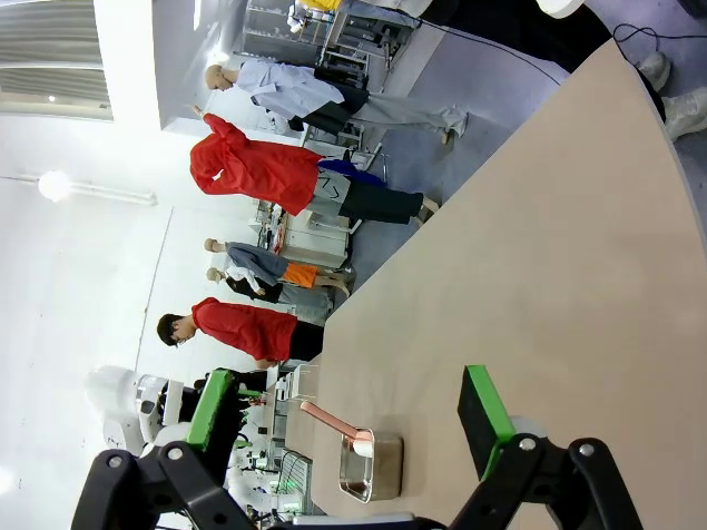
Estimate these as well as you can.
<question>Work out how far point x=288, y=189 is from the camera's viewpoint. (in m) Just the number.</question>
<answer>2.38</answer>
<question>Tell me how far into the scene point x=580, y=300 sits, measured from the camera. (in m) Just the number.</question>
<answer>0.33</answer>
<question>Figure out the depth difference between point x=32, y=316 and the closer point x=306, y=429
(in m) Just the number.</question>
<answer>1.84</answer>
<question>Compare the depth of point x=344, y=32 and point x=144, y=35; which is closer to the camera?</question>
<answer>point x=144, y=35</answer>
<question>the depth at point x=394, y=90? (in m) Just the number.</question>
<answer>3.67</answer>
